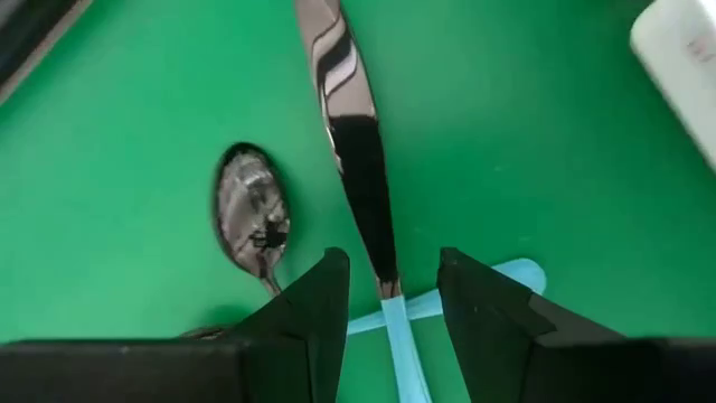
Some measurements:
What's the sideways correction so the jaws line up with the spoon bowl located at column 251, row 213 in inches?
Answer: Left 2.1 inches.
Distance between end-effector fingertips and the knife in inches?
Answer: 2.0 inches.
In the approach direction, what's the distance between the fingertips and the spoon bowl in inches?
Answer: 1.4 inches.
